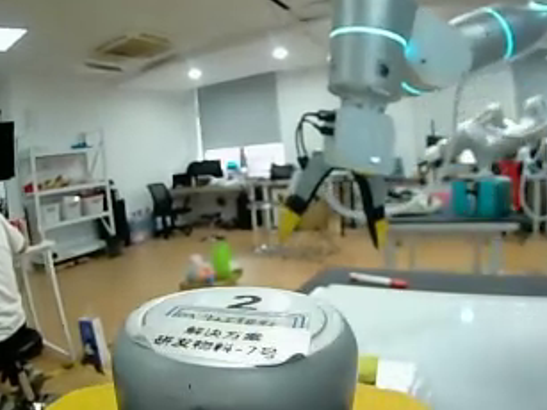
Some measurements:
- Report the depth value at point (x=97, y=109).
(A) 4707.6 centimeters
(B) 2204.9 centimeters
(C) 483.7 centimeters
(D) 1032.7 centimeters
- C
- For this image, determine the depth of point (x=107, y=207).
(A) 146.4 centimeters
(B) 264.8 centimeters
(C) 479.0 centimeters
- C
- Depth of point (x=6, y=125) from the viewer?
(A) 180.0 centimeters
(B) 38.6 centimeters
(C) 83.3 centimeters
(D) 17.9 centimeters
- A
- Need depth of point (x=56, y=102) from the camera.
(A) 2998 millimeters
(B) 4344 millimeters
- B
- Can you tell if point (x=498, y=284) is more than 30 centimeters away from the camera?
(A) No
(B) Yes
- B
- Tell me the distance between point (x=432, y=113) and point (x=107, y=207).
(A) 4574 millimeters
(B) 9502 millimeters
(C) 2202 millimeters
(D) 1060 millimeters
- A
